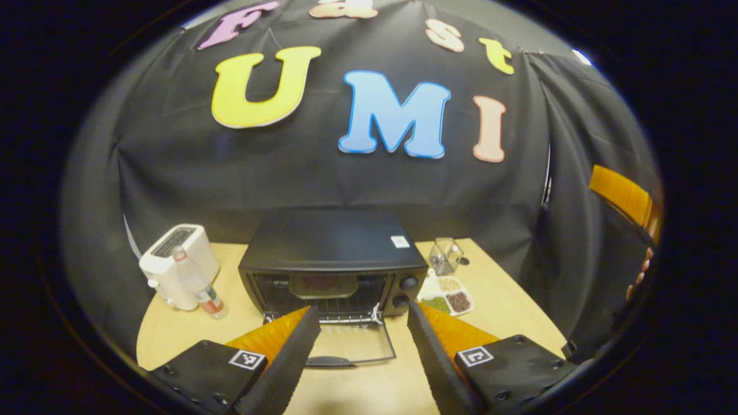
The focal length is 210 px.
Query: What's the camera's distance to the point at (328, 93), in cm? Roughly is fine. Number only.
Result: 48
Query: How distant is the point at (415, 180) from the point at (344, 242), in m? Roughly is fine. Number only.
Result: 0.37
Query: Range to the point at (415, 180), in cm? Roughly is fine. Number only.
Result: 64
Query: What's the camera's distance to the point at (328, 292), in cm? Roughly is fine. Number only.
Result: 41
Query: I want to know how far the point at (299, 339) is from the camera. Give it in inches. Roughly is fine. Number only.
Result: 4
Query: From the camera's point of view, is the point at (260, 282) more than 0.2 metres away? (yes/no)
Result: Yes.
